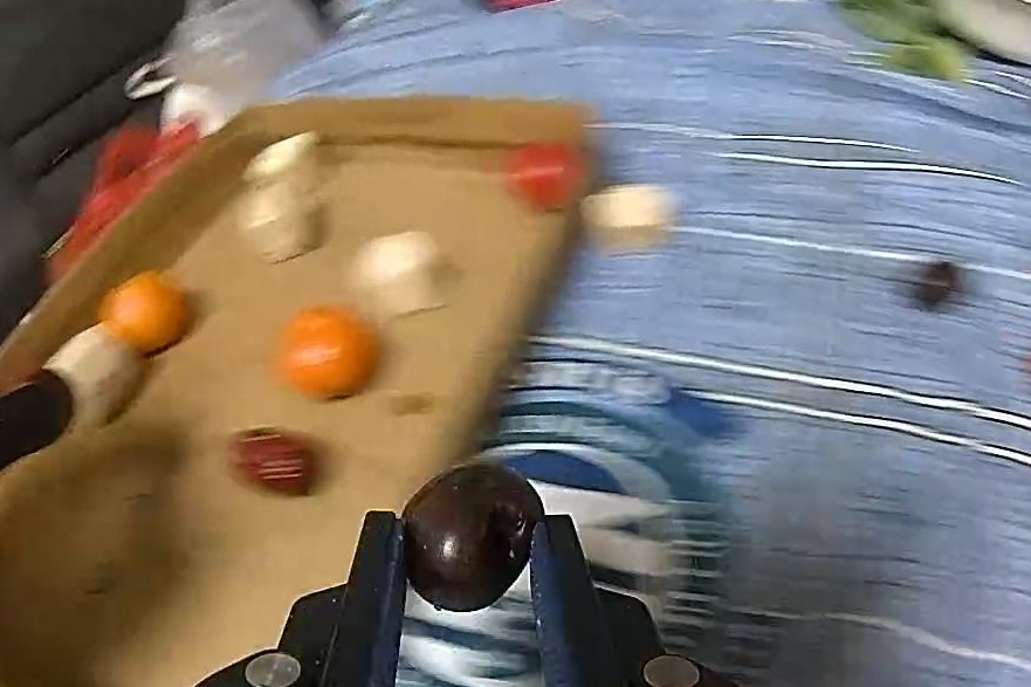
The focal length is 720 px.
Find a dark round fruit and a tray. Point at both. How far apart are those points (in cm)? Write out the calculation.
Dark round fruit: pixel (471, 551), depth ≈ 11.4 cm
Tray: pixel (144, 544), depth ≈ 23.2 cm
Gap in the image plane ≈ 12.0 cm
Depth gap = 23.2 − 11.4 = 11.8 cm
Distance = √(gap in the image plane² + depth gap²) = √(12.0² + 11.8²) = 16.8 cm
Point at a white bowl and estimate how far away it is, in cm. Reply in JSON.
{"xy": [1011, 2], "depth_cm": 28.2}
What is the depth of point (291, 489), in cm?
22.8
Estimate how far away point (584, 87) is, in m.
0.37
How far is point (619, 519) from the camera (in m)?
0.21
